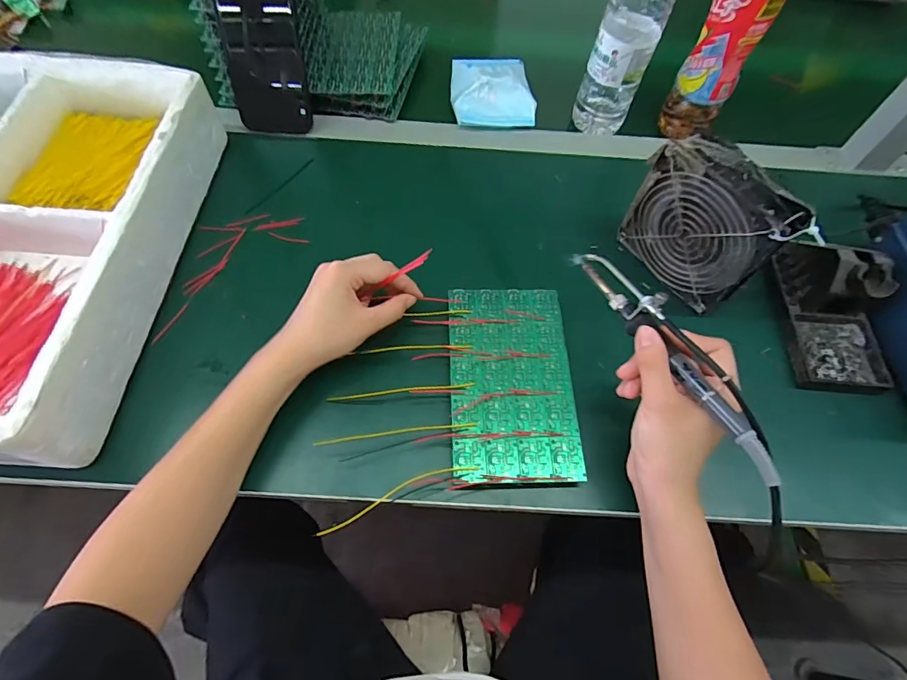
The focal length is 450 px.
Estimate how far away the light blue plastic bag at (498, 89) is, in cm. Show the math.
Opposite edges: (449, 101), (536, 101)
Actual size parallel to the image plane ≈ 10.7 cm
Size in the image = 536 - 449 = 87 px
Distance from the camera = focal length · actual size / size in the image = 450 · 10.7 / 87 = 55.3 cm
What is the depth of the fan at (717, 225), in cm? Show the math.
Opposite edges: (651, 155), (764, 264)
Actual size parallel to the image plane ≈ 13.9 cm
Size in the image = √((764 - 651)² + (264 - 155)²) = 157 px
Distance from the camera = focal length · actual size / size in the image = 450 · 13.9 / 157 = 39.8 cm
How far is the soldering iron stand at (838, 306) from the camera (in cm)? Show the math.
Opposite edges: (834, 244), (834, 391)
Actual size parallel to the image plane ≈ 13.1 cm
Size in the image = 391 - 244 = 147 px
Distance from the camera = focal length · actual size / size in the image = 450 · 13.1 / 147 = 40.1 cm
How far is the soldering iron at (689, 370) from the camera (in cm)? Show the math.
Opposite edges: (582, 254), (781, 482)
Actual size parallel to the image plane ≈ 21.1 cm
Size in the image = √((781 - 582)² + (482 - 254)²) = 303 px
Distance from the camera = focal length · actual size / size in the image = 450 · 21.1 / 303 = 31.3 cm
